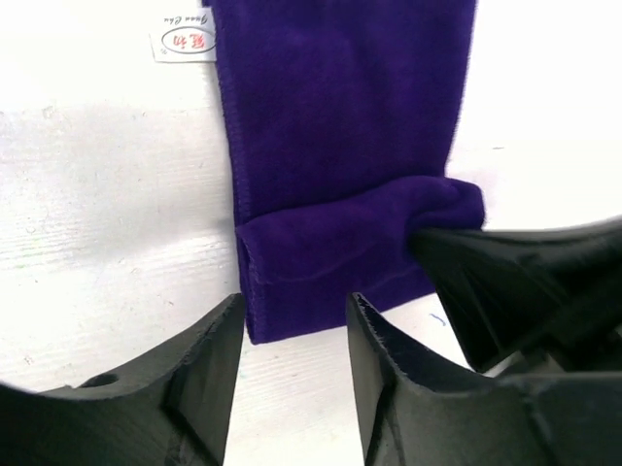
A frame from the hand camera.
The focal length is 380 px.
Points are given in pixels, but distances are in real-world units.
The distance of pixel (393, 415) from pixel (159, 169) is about 16.8 centimeters.
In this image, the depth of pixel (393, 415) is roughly 7.2 centimeters.
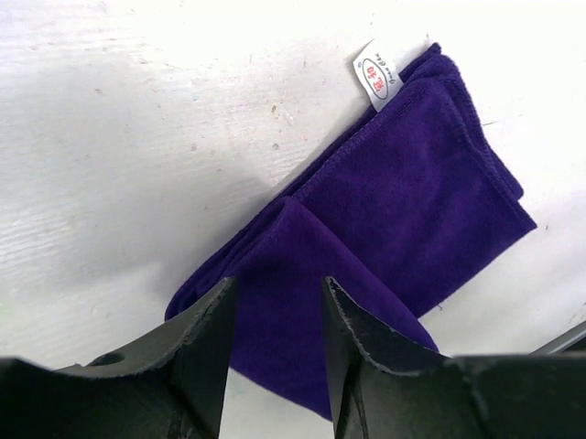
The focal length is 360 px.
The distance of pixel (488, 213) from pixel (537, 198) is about 10.0 centimeters.
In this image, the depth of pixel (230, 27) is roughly 15.9 centimeters.
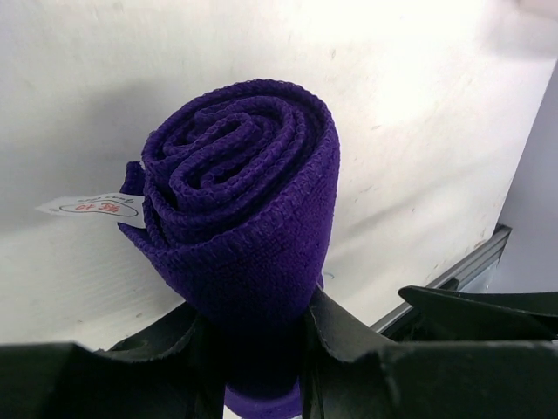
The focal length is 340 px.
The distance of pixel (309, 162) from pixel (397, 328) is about 46.5 centimeters.
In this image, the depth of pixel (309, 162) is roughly 8.4 centimeters.
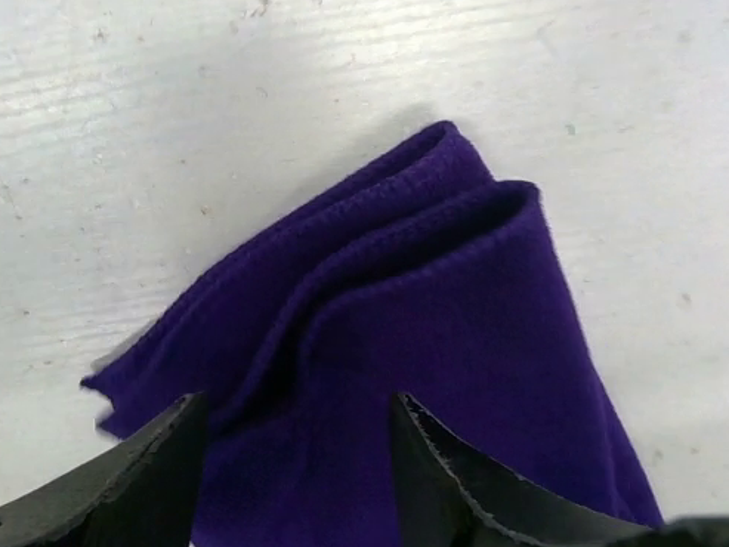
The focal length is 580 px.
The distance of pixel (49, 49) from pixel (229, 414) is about 11.5 centimeters.
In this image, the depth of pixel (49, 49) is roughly 15.1 centimeters.
